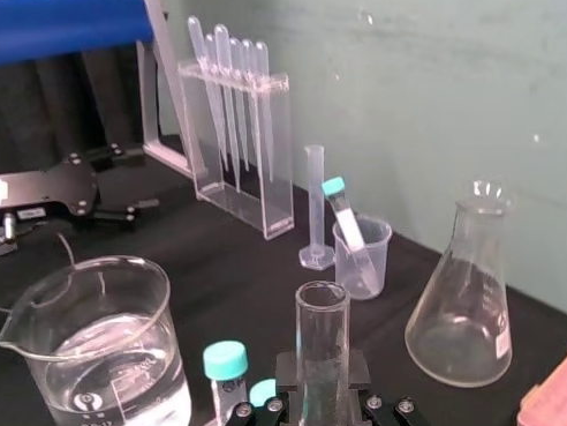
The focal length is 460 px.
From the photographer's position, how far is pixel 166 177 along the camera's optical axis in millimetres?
734

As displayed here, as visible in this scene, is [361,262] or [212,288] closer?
[361,262]

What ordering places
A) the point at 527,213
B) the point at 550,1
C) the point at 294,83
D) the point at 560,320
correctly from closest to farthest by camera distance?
the point at 560,320
the point at 550,1
the point at 527,213
the point at 294,83

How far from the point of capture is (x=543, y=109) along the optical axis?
0.626 meters

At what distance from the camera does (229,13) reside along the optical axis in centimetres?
114.4

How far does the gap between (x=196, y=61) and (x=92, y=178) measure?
22.7cm

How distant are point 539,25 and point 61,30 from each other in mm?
625

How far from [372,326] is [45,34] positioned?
519 millimetres

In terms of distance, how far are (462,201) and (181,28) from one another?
1267mm

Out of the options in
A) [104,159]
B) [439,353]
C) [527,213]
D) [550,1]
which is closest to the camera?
[439,353]

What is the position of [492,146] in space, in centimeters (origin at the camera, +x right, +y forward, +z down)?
(33.0, 70.6, -10.6)

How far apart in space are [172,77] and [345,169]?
1.505ft

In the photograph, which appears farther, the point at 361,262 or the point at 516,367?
the point at 361,262

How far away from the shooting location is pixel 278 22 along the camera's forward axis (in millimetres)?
1012

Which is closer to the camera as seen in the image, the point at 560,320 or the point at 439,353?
the point at 439,353

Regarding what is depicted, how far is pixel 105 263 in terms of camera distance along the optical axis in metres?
0.322

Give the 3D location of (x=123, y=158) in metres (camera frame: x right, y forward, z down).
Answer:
(-0.172, 0.489, -0.058)

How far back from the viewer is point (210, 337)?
430 millimetres

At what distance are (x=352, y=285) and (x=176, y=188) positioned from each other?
35.5cm

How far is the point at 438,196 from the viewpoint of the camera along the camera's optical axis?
828mm

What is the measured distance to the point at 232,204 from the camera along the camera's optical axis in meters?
0.636

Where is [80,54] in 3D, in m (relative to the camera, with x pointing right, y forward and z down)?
(-0.463, 1.027, -0.360)

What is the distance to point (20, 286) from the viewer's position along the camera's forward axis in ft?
1.668
